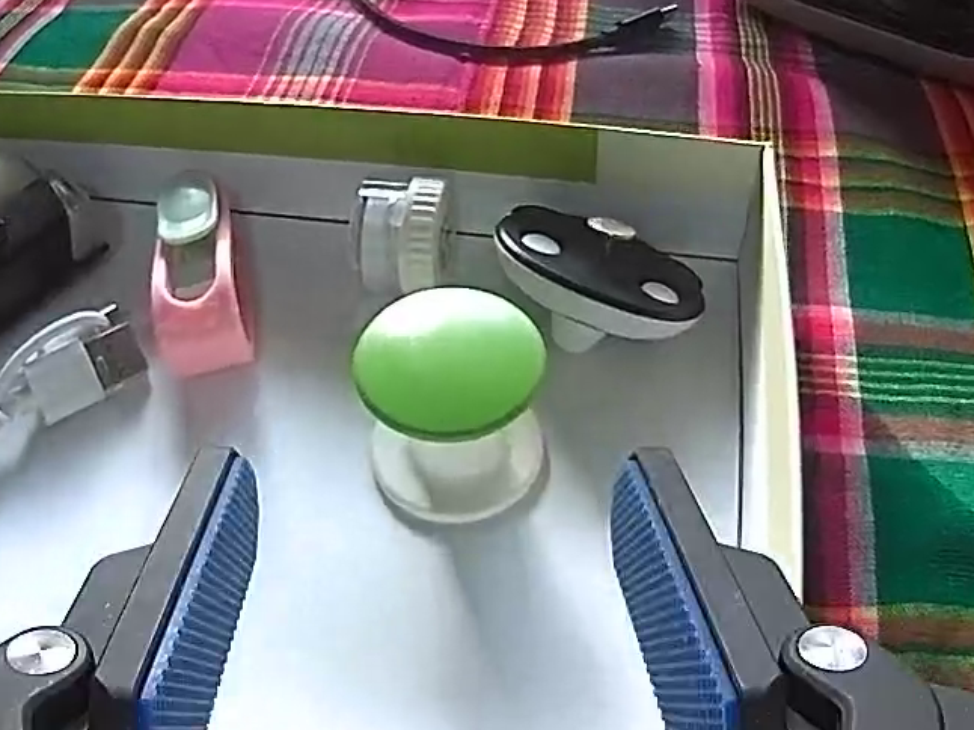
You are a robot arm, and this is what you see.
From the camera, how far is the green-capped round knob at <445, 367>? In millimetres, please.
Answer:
155
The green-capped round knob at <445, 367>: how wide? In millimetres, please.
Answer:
33
